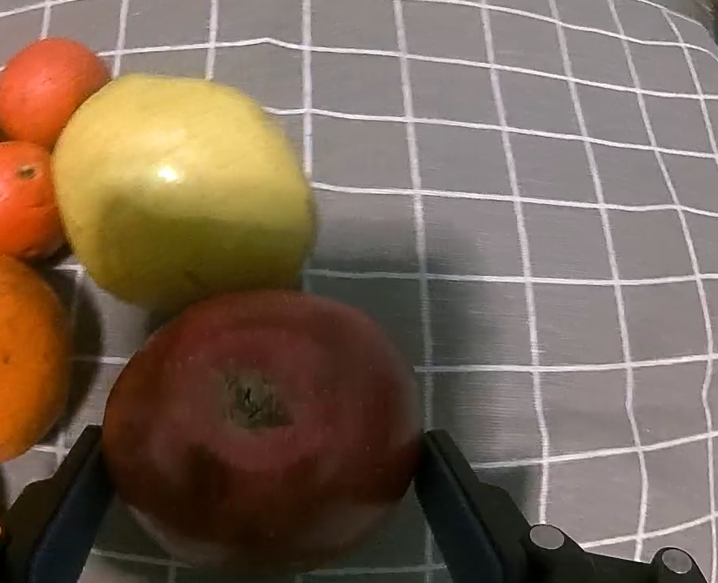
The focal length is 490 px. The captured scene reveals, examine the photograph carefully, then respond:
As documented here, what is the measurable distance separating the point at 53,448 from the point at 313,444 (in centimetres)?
10.7

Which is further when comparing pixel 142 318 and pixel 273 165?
pixel 142 318

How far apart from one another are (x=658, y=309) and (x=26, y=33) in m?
0.297

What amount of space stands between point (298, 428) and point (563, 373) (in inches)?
4.68

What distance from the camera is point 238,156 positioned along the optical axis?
11.3 centimetres

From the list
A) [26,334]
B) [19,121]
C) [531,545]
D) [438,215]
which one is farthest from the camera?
[438,215]

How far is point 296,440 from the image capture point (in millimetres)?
80

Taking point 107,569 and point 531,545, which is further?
point 107,569

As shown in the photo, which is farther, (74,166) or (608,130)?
(608,130)

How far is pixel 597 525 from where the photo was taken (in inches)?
5.73

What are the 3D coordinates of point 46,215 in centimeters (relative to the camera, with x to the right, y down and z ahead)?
(-9.3, -2.4, 12.7)

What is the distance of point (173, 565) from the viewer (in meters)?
0.127

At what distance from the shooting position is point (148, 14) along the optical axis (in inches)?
6.88

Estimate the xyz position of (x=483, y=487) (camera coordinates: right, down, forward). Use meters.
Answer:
(0.025, 0.037, 0.089)

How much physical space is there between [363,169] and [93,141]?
9.8cm

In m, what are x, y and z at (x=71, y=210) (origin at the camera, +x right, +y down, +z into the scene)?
(-0.073, -0.022, 0.111)

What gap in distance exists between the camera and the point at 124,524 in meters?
0.128

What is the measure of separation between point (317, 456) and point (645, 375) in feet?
0.475

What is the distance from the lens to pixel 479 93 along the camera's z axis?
195 mm

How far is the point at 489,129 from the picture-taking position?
0.628 feet

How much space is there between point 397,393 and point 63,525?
0.222ft

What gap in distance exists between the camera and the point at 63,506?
6.9 cm

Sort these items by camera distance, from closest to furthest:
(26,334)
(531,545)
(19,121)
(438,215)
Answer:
1. (531,545)
2. (26,334)
3. (19,121)
4. (438,215)
